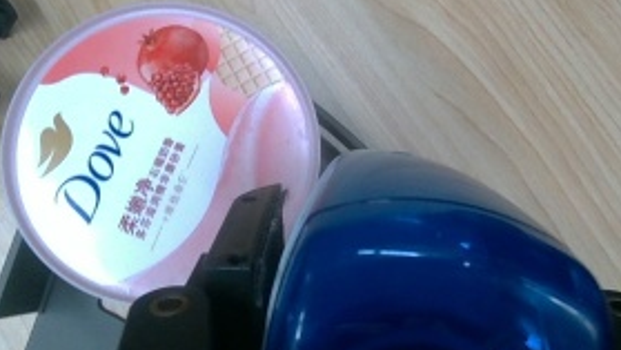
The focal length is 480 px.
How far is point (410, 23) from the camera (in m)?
0.24
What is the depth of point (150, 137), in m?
0.15
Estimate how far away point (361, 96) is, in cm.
23.0
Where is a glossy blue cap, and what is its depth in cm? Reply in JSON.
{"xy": [430, 322], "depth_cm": 6.5}
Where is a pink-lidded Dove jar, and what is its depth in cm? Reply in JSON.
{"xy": [156, 148], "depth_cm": 14.7}
